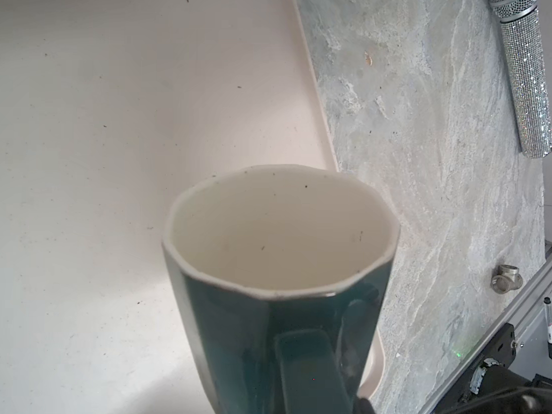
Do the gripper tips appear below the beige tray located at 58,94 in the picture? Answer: Yes.
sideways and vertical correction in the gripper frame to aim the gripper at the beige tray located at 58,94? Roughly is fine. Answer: Shift 14 cm to the left and 6 cm up.
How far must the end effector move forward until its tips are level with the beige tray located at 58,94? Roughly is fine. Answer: About 12 cm, forward only.
